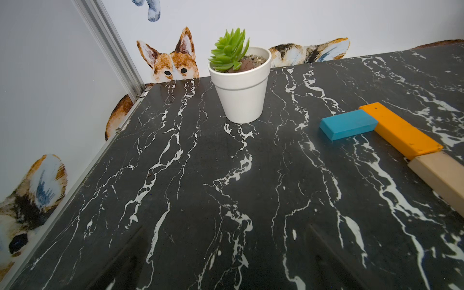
State the lateral offset of the orange block at (x=406, y=138) with respect to the gripper tips. Measure in centimeters.
Answer: Just about 20.8 cm right.
Is the longer teal block at (x=348, y=124) further left than the gripper is?
Answer: No.
Question for the scene: gripper goes 22 cm ahead in its facing direction — is the longer teal block at (x=348, y=124) still beyond it?
Answer: No.
Along the gripper's pointing direction, would the orange block at (x=406, y=138) lie beyond a 8 cm advance?
Answer: Yes.
In the wrist camera's image, what's the vertical gap between the longer teal block at (x=348, y=124) and the gripper's pointing direction? Measure in centimeters.
Answer: About 0.9 cm up.
